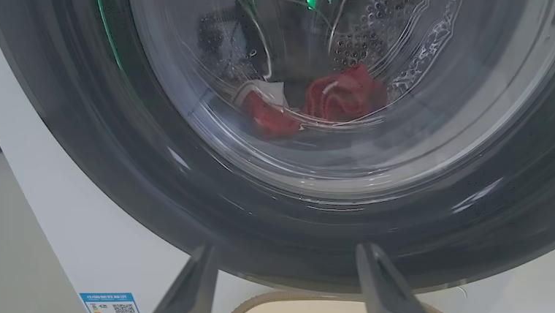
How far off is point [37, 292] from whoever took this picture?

0.510 metres

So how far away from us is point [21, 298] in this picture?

0.498 metres

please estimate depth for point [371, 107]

0.408 metres

